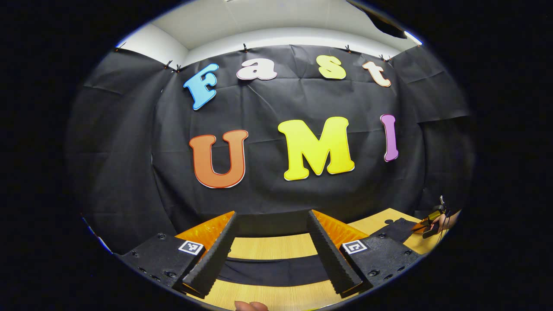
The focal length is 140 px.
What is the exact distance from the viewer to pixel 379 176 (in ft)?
1.843

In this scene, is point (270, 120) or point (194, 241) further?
point (270, 120)

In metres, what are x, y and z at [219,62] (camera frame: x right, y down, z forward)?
(-0.330, -0.646, 0.589)

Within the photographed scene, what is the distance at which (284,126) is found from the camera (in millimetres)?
590

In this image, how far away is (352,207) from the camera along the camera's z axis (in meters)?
0.575

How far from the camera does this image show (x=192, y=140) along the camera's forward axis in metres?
0.585

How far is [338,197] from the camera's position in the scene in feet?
1.854

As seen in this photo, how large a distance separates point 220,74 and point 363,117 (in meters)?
0.801

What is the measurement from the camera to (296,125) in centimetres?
58.7

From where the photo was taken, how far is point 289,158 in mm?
580

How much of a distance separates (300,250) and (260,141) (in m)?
0.582

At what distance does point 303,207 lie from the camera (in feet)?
1.867

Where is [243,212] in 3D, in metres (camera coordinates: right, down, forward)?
(-0.142, 0.285, 0.578)

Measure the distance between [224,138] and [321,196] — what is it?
0.525 m

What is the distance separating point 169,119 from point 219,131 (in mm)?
330

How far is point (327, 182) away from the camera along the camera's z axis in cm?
56.7

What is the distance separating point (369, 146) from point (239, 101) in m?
0.681

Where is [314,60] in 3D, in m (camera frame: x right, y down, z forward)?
(0.239, -0.664, 0.609)

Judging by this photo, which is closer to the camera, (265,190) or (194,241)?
(194,241)

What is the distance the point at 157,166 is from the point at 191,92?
1.637 feet
